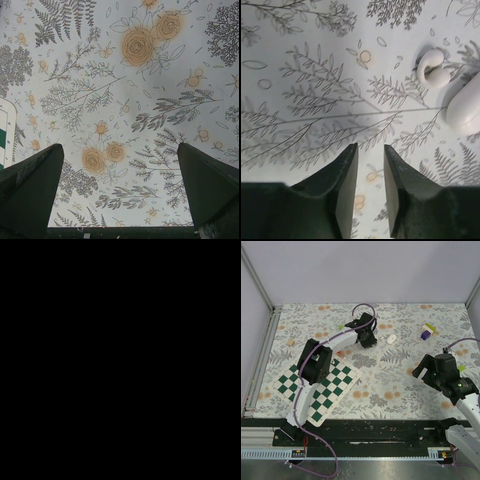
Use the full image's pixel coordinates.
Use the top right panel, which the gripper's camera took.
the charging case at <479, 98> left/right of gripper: Right.
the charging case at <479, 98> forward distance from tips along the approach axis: 3.9 cm.
